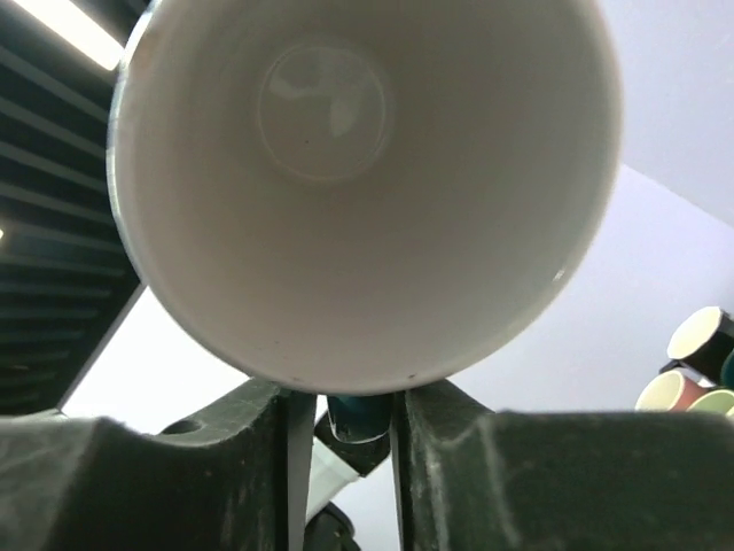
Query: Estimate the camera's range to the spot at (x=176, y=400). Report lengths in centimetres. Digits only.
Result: 100.6
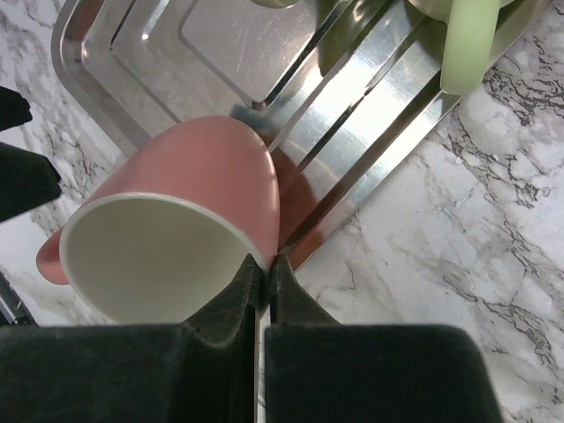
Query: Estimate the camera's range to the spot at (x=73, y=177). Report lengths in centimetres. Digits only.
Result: 29.0
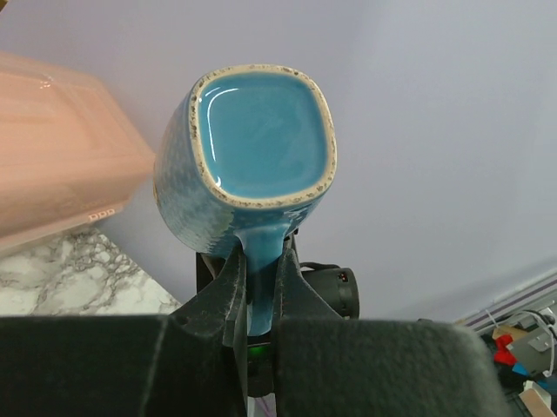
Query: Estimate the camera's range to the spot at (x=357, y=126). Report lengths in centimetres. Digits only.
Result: 57.7
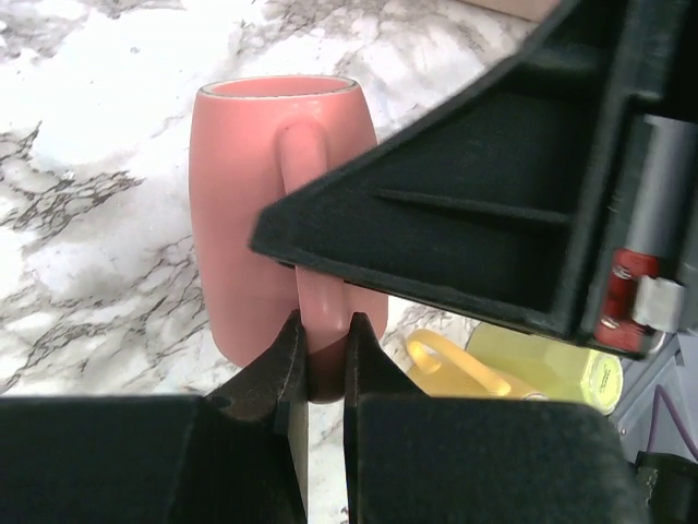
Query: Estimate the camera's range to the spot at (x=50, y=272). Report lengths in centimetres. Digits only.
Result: 23.8
